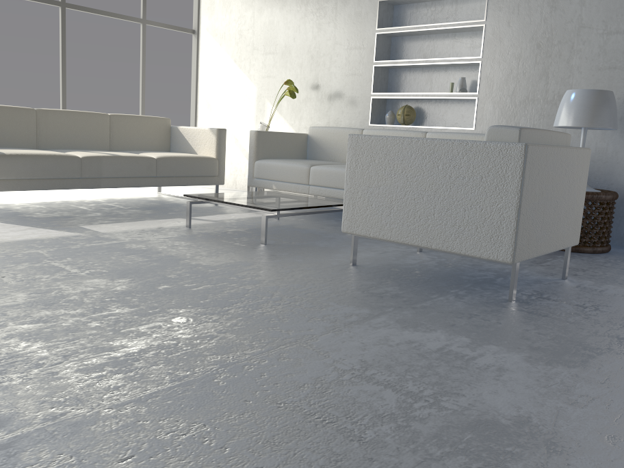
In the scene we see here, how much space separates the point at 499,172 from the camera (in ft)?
7.28

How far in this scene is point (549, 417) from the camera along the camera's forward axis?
1.33 meters

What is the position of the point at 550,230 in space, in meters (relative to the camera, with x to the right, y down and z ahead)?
(0.96, -0.02, 2.46)

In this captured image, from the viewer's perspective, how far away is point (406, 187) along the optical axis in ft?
8.15

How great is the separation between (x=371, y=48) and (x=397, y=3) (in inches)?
16.3

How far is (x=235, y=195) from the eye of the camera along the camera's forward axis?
12.2ft

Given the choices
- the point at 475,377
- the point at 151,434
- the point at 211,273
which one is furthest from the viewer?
the point at 211,273

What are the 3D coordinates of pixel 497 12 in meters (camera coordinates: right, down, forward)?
(1.29, -1.54, 4.23)

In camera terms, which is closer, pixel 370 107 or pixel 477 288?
pixel 477 288

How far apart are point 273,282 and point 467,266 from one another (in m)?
1.06

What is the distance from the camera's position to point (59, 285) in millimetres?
2147

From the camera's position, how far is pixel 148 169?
13.9 ft

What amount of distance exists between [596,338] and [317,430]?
114cm

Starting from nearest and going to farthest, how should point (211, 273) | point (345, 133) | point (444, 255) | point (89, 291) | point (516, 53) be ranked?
point (89, 291) → point (211, 273) → point (444, 255) → point (516, 53) → point (345, 133)

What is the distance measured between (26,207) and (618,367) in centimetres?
362

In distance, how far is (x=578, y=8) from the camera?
153 inches

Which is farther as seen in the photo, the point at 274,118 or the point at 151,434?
the point at 274,118

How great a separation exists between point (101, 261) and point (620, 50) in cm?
328

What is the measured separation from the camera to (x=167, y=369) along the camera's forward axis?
1459 millimetres

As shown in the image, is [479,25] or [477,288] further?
[479,25]

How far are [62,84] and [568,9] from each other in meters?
4.85

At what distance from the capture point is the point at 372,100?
16.3 ft

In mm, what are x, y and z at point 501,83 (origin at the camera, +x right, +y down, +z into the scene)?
(1322, -1049, 4256)
